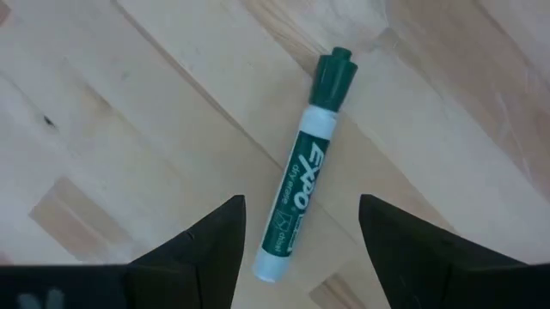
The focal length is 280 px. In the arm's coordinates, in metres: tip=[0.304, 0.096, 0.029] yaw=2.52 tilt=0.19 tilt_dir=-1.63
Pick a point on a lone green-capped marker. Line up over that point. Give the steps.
Lone green-capped marker: at (305, 193)
Spot straight below the gripper: (303, 182)
Gap right in the picture ≈ 0.000 m
Gap up in the picture ≈ -0.006 m
Picture right, in the arm's axes = (cos(yaw), sin(yaw)) = (cos(2.52), sin(2.52)) = (-0.813, 0.582)
Picture up, in the arm's axes = (-sin(yaw), cos(yaw)) = (-0.582, -0.813)
Move = gap right × picture right + gap up × picture up = 0.000 × (-0.813, 0.582) + (-0.006) × (-0.582, -0.813) = (0.003, 0.005) m
Goal = tip + move = (0.304, 0.096) + (0.003, 0.005) = (0.307, 0.101) m
Distance to move = √(0.003² + 0.005²) = 0.006 m
Already lined up (within 0.02 m)? 0.006 < 0.02, so yes
